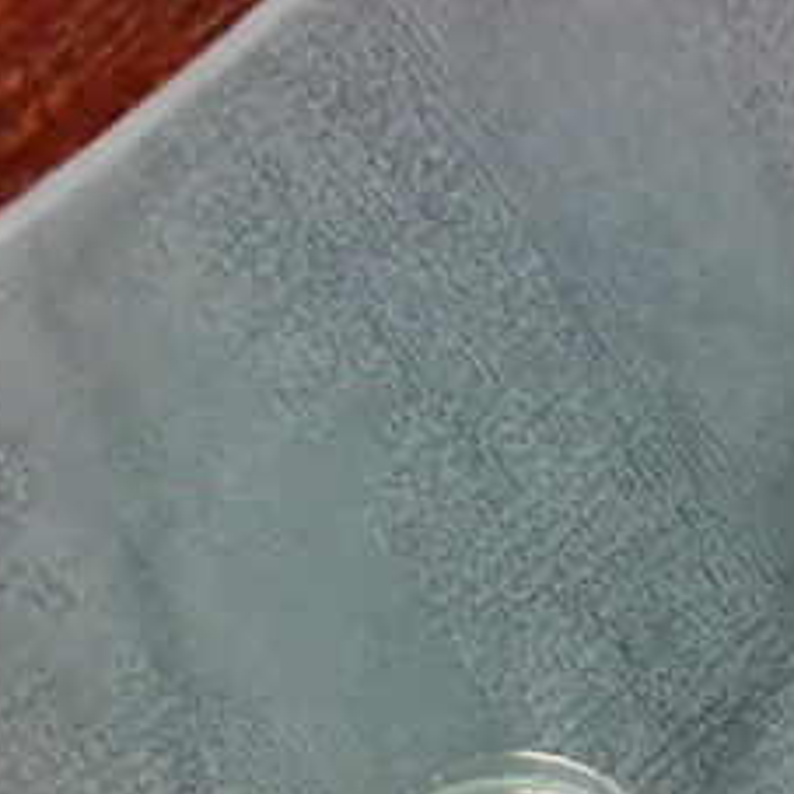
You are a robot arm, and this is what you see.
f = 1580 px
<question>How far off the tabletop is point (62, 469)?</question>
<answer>0mm</answer>
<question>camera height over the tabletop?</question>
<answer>370mm</answer>
